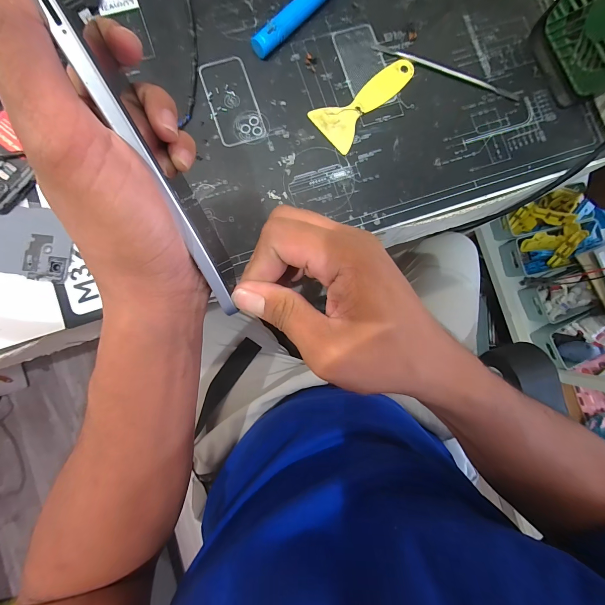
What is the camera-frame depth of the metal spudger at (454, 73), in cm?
31.2
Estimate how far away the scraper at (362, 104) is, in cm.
30.3
